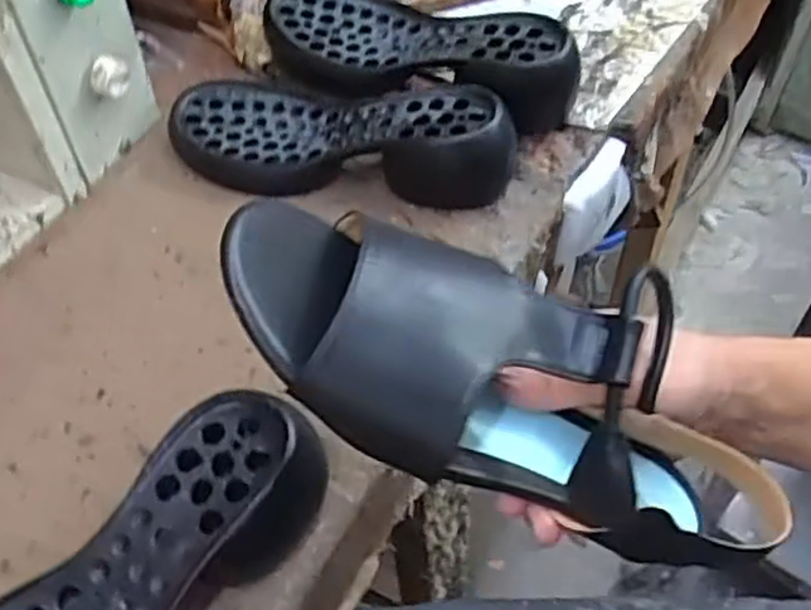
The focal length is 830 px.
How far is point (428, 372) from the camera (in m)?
0.275
